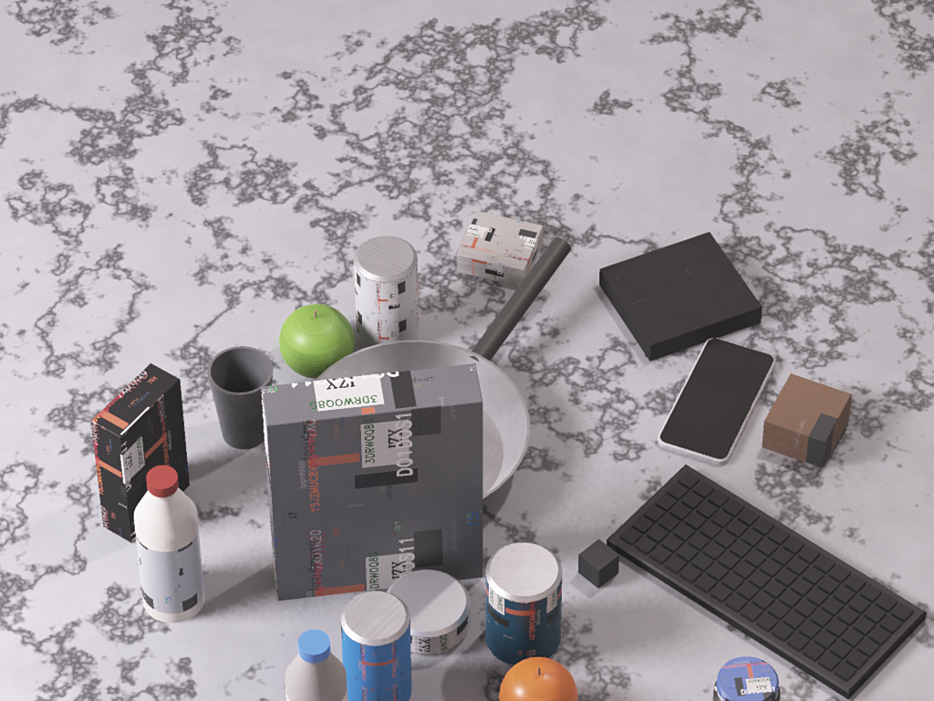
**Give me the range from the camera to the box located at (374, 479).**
362 cm

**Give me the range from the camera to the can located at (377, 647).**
355 cm

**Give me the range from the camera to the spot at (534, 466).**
385 cm

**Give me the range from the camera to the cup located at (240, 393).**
379 cm

